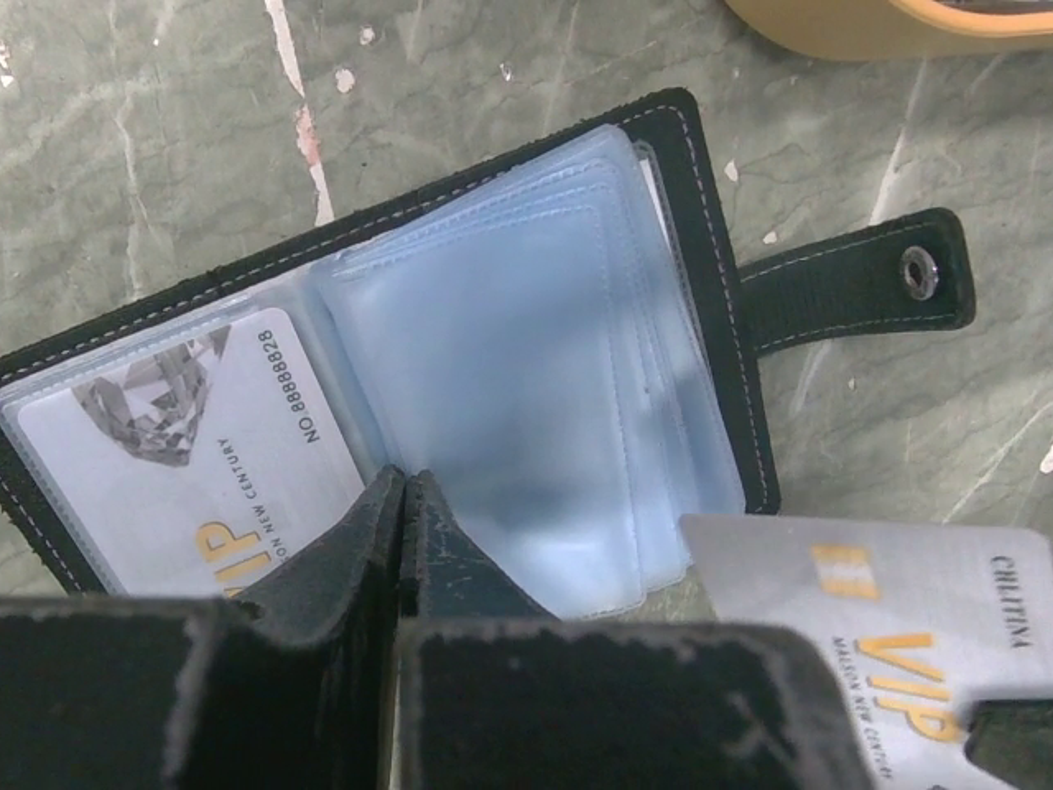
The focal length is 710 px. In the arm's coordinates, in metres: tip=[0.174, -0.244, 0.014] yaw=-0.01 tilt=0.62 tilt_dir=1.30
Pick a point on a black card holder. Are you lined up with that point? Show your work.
Black card holder: at (877, 280)
Going straight down, the gripper lands at: (402, 465)
Error right in the image ≈ 0.087 m
Error up in the image ≈ 0.043 m
Image right, in the arm's axes = (cos(yaw), sin(yaw)) = (cos(-0.01), sin(-0.01)) = (1.000, -0.010)
Image up, in the arm's axes = (-sin(yaw), cos(yaw)) = (0.010, 1.000)
Move = error right · image right + error up · image up = 0.087 · (1.000, -0.010) + 0.043 · (0.010, 1.000) = (0.087, 0.042) m
New position = tip + move = (0.174, -0.244) + (0.087, 0.042) = (0.261, -0.202) m
Length of the move = √(0.087² + 0.042²) = 0.097 m
Lined up (within 0.02 m)? 0.097 ≥ 0.02, so no
